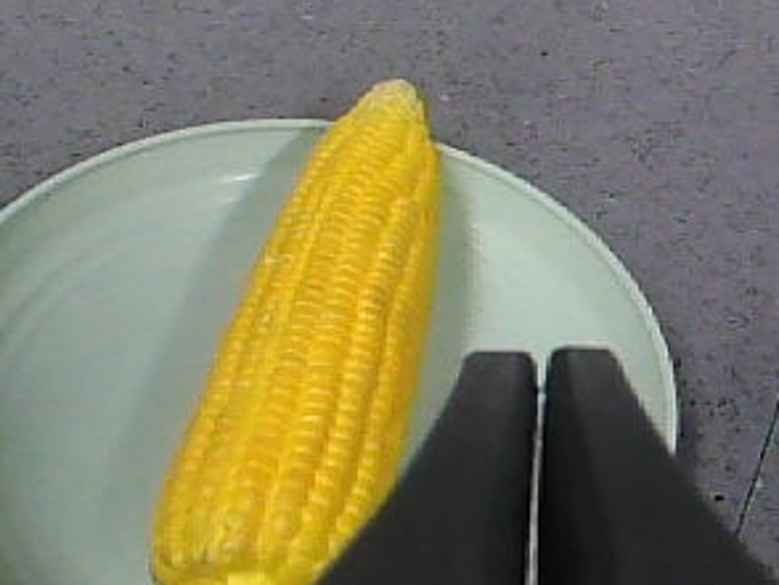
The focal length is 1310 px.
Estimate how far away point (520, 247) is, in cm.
40.4
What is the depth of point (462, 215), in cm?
40.9
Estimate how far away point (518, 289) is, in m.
0.396
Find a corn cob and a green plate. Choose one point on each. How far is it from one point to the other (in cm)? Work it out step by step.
Corn cob: pixel (295, 432), depth ~ 29.3 cm
Green plate: pixel (59, 345), depth ~ 35.0 cm
Difference in the image plane ~ 7.5 cm
Depth difference = 35.0 - 29.3 = 5.7 cm
Total distance = sqrt(difference in the image plane**2 + depth difference**2) = sqrt(7.5**2 + 5.7**2) = 9.4 cm
